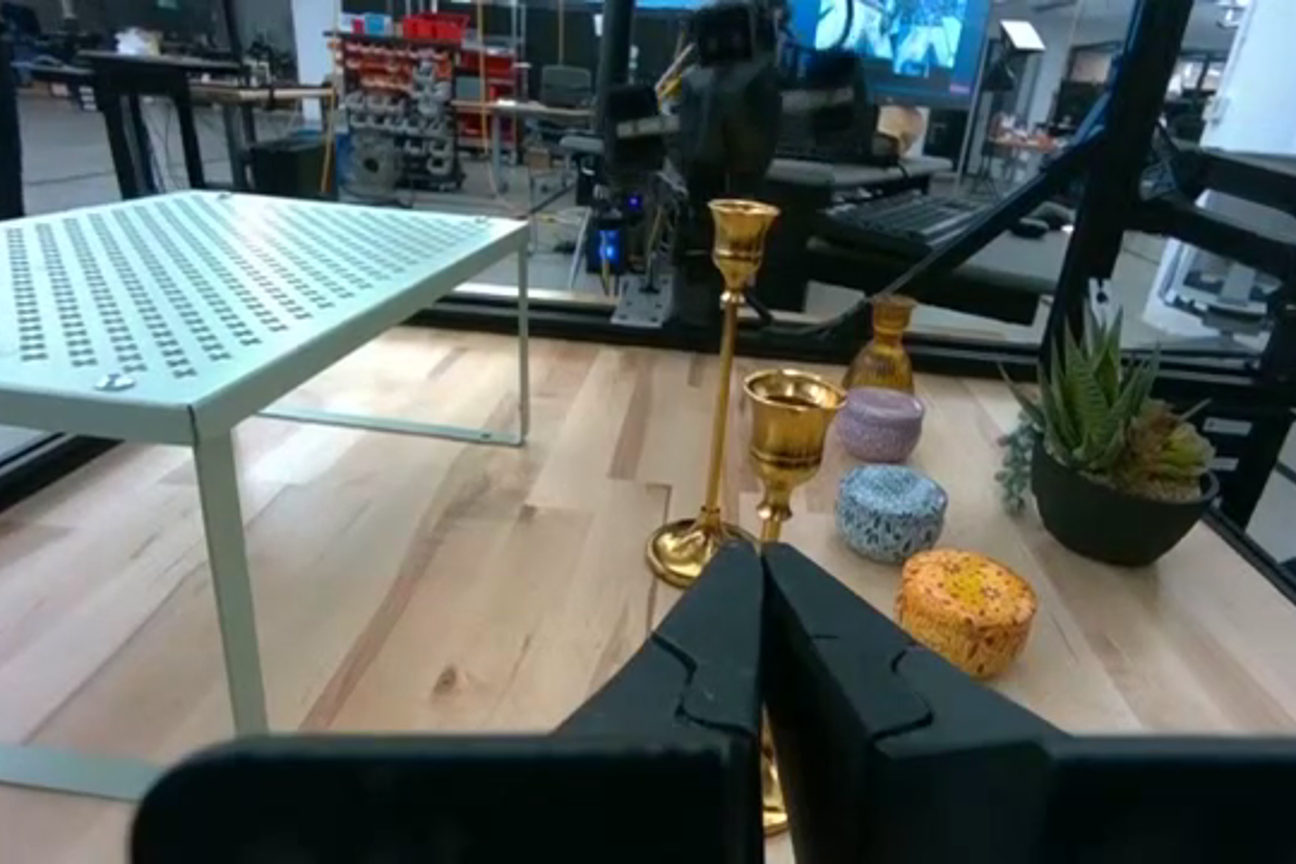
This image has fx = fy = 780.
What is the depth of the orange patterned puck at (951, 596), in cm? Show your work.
Real size ≈ 6.3 cm
Edge pixels: (906, 566), (1023, 645)
Size in pixels = √((1023 − 906)² + (645 − 566)²) = 141 px
Distance from the camera = focal length × real size / size in pixels = 780 × 6.3 / 141 = 34.9 cm
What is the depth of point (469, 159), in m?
3.55
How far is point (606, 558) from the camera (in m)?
0.44
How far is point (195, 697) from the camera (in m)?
0.33
